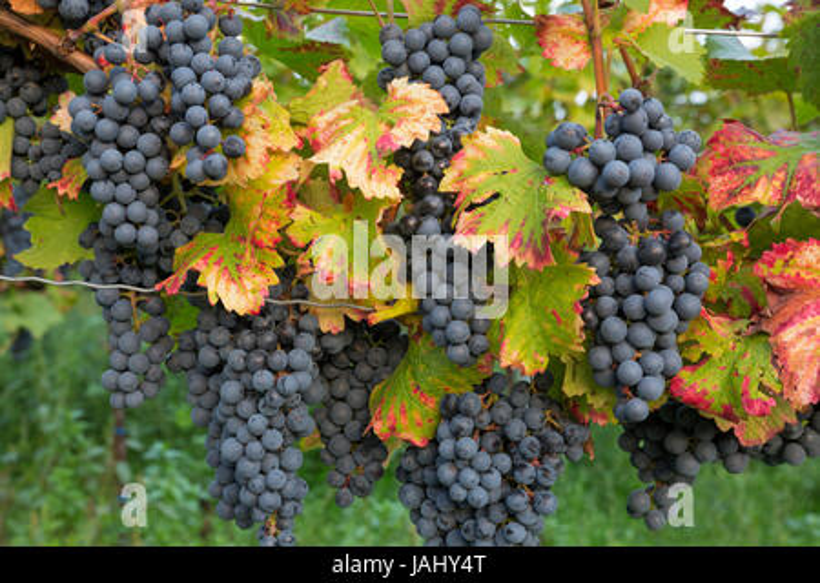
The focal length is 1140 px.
How far should the jaws open to grab the grape cluster at x=254, y=410? No need to be exact.
around 80 mm
Compute the real length of the bunch of grapes at x=430, y=159. No need to be exact.
around 203 mm
Where along the depth axis is the green leaf at x=509, y=195, counting from the camera? No need to be exact.
around 631 mm
How far is the bunch of grapes at x=430, y=159 away from the green leaf at x=509, y=195? No need to be exact.
around 56 mm
